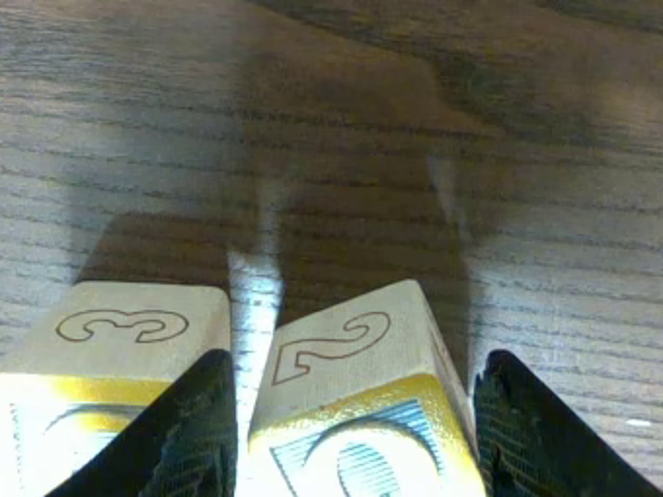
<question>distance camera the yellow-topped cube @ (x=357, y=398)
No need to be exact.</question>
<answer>The yellow-topped cube @ (x=357, y=398) sits about 9 centimeters away.</answer>
